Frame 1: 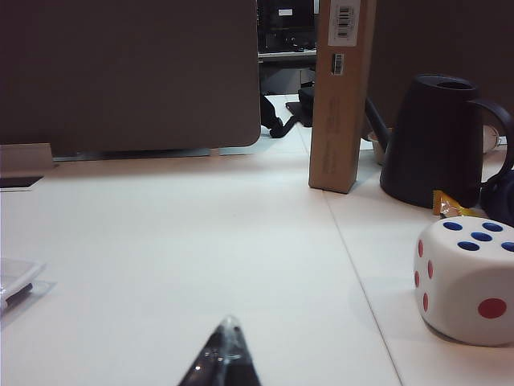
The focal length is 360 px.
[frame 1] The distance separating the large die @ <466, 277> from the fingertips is 26 cm.
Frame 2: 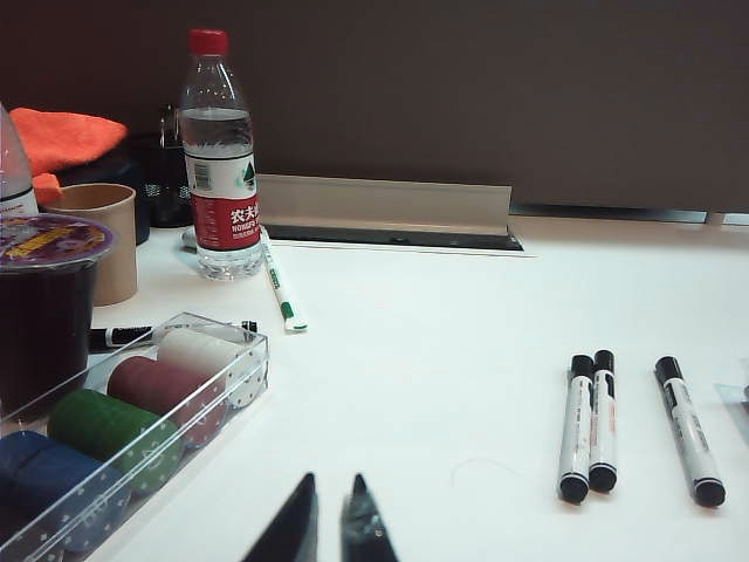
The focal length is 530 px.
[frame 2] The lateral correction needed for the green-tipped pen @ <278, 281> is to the left.
